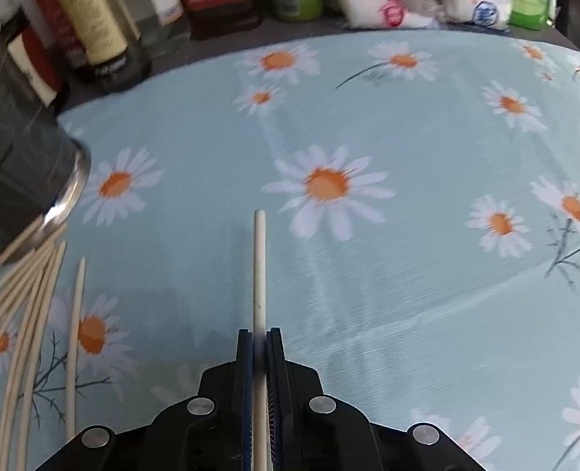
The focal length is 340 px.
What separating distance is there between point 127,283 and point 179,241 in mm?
36

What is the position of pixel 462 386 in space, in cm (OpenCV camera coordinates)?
(8.0, 6.6, 12.7)

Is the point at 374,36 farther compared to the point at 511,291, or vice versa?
the point at 374,36

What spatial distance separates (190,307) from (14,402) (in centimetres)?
12.3

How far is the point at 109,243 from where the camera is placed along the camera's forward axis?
6.92 inches

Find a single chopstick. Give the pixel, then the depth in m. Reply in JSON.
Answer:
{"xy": [260, 270], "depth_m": 0.152}

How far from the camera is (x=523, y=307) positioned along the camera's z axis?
14.3 cm

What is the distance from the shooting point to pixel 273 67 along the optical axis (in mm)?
250

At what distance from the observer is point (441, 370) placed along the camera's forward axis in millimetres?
132

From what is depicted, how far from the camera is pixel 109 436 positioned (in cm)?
5.8

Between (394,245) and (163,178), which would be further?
(163,178)

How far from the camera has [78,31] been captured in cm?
19.8

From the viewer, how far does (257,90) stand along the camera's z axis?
235mm

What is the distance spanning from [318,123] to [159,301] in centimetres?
14.5

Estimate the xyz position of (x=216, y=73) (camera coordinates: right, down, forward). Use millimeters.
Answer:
(-57, -134, 252)

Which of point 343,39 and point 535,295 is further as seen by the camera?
point 343,39

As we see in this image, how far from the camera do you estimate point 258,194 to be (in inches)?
7.30

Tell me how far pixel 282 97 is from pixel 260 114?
2.3 centimetres
